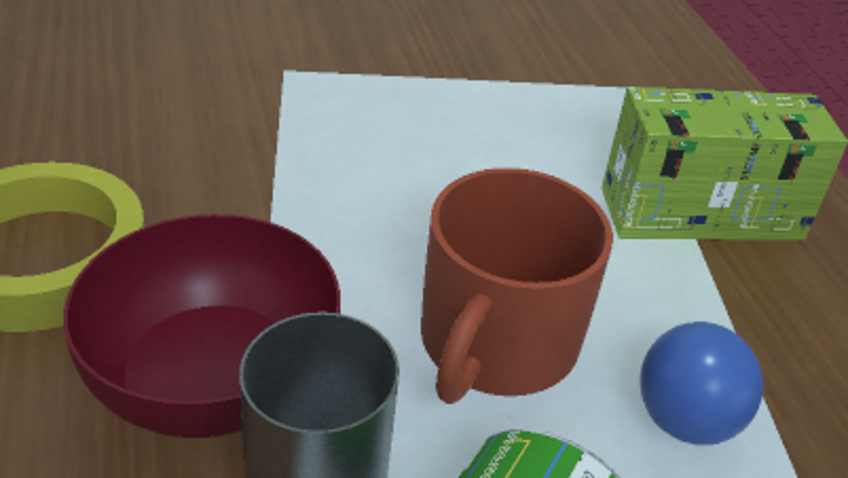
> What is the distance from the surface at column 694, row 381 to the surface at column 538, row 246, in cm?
~12 cm
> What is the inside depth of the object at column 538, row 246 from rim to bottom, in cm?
~7 cm
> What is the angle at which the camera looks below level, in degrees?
~41°
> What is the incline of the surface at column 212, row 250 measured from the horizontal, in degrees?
~73°
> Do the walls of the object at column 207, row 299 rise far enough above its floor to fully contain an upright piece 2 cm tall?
Yes
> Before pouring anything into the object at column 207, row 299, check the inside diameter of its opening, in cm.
~11 cm
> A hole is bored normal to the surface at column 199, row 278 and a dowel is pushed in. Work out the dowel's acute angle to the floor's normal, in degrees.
~54°
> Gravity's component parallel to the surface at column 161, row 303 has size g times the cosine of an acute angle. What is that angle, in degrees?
~44°
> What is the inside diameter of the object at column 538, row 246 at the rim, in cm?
~8 cm
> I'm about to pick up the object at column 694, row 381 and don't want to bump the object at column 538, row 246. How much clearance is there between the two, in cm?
~3 cm
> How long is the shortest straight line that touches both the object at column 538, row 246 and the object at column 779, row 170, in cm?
~7 cm
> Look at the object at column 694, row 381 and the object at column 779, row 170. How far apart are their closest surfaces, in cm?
~10 cm
